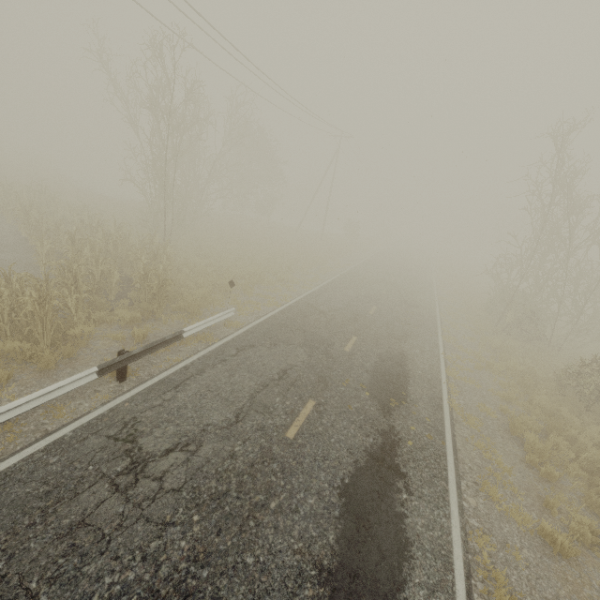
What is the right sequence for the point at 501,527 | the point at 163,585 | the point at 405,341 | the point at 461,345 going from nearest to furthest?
the point at 163,585
the point at 501,527
the point at 405,341
the point at 461,345

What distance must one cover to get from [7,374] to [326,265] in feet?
67.7

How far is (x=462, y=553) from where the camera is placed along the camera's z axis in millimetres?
5375

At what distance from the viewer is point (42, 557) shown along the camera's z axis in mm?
3893

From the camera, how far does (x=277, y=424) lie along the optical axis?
6977mm

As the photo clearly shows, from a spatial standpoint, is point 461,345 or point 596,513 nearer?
point 596,513

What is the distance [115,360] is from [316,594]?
576 cm

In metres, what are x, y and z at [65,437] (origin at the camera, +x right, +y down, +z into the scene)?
(-4.36, 2.55, 5.57)

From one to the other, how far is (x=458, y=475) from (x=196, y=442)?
6.12 meters

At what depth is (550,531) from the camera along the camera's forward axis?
6.14 metres

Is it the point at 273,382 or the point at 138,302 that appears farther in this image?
the point at 138,302

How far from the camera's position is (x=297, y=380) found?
878 centimetres

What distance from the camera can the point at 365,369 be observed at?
10273mm

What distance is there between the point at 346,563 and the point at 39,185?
1078 inches

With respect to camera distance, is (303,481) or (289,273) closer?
(303,481)

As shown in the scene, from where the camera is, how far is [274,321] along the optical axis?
1234 cm

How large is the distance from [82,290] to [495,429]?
1312cm

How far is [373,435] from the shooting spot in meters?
7.44

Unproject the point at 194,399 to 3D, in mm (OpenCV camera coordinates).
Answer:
(-2510, 2376, 7141)

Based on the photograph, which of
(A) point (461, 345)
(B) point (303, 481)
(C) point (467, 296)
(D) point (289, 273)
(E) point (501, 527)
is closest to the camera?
(B) point (303, 481)

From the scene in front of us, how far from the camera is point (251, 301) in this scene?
45.7 ft

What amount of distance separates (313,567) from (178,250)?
55.8 feet

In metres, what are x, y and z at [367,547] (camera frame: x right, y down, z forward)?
(1.11, 4.10, 4.98)
